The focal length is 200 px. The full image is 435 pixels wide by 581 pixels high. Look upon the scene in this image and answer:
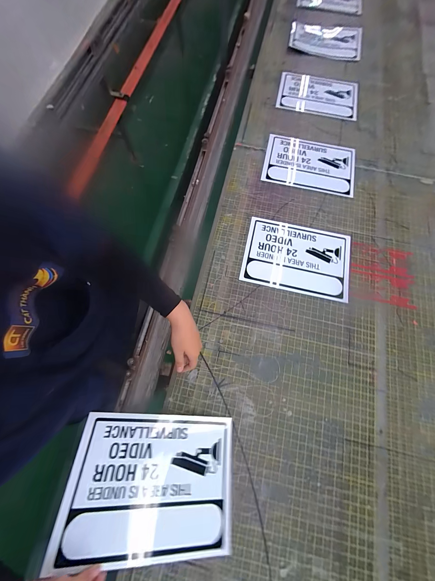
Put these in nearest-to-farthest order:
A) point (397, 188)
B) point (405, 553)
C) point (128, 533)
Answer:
point (128, 533)
point (405, 553)
point (397, 188)

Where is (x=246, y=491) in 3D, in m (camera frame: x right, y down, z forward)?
(0.073, 0.507, 0.516)

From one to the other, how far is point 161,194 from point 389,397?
7.042ft

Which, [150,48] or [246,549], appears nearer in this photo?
[246,549]

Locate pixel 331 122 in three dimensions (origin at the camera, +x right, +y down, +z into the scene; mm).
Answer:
(483, -711, 864)

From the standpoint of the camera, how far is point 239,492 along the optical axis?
0.513 meters

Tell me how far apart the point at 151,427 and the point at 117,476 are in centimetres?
10.5

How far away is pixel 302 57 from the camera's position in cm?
99.2

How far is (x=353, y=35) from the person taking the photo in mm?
952

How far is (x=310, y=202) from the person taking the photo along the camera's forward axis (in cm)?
75.7

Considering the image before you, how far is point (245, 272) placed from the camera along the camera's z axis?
0.687 meters

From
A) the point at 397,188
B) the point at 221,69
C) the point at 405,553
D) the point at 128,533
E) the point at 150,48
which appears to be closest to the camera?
the point at 128,533

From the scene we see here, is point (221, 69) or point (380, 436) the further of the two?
point (221, 69)

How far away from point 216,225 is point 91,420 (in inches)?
26.31

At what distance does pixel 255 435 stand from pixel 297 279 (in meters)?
0.471

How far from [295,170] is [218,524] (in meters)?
1.098

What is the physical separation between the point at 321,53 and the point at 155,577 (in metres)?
1.961

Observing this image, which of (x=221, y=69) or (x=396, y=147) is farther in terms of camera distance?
(x=221, y=69)

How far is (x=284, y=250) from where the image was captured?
708 mm

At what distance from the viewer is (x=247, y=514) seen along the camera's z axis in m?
0.504

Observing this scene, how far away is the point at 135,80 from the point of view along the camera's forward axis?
1.501 meters

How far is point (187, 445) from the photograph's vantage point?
513 millimetres

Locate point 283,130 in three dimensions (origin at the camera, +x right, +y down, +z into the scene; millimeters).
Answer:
(280, -674, 859)
